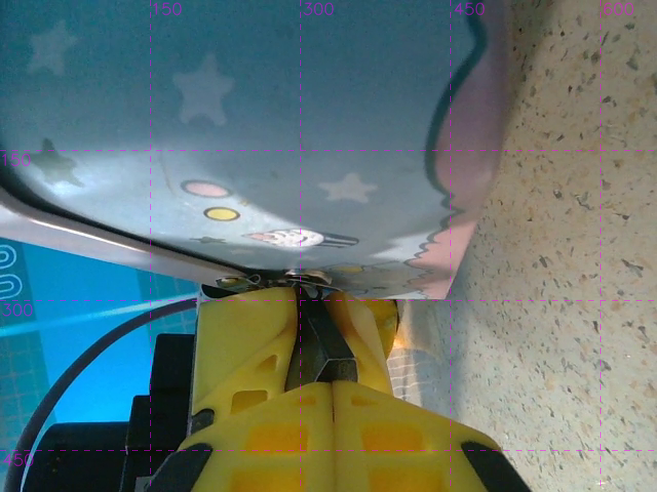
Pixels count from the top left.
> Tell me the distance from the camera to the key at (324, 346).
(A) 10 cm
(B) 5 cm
A
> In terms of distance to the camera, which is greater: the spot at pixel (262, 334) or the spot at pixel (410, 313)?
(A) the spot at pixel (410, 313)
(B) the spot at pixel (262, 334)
A
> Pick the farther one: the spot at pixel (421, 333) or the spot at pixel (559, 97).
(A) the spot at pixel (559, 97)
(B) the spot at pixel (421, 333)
B
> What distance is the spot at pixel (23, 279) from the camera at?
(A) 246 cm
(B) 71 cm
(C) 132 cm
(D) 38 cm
B
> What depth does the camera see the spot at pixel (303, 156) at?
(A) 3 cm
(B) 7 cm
B
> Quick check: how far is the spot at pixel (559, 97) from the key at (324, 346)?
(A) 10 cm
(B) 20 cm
A
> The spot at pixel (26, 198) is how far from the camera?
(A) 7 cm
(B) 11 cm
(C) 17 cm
A
